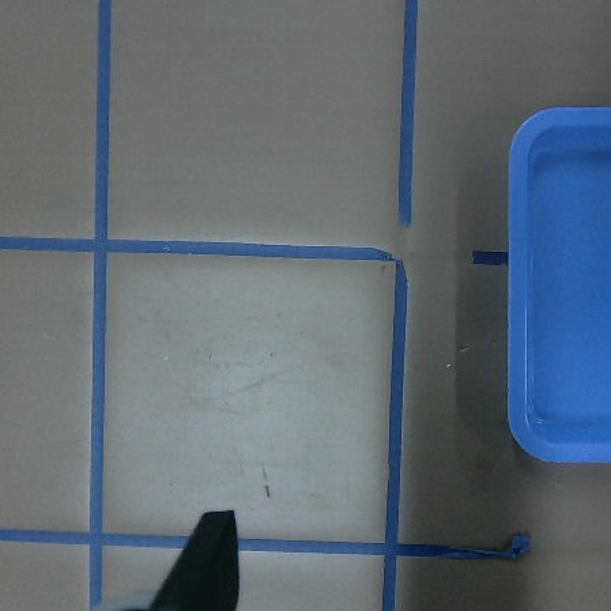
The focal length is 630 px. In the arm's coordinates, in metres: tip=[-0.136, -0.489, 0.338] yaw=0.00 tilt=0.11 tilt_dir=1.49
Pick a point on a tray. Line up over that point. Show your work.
Tray: at (585, 368)
Where the gripper would land: (400, 358)
Offset right in the picture ≈ 0.149 m
Offset up in the picture ≈ -0.011 m
Picture right, in the arm's axes = (cos(yaw), sin(yaw)) = (cos(0.00), sin(0.00)) = (1.000, 0.000)
Picture up, in the arm's axes = (-sin(yaw), cos(yaw)) = (0.000, 1.000)
Move = offset right · picture right + offset up · picture up = 0.149 · (1.000, 0.000) + (-0.011) · (0.000, 1.000) = (0.149, -0.011) m
Goal = tip + move = (-0.136, -0.489) + (0.149, -0.011) = (0.013, -0.500) m
Distance to move = √(0.149² + (-0.011)²) = 0.149 m
Lined up to begin with (within 0.02 m)? 0.149 ≥ 0.02, so no
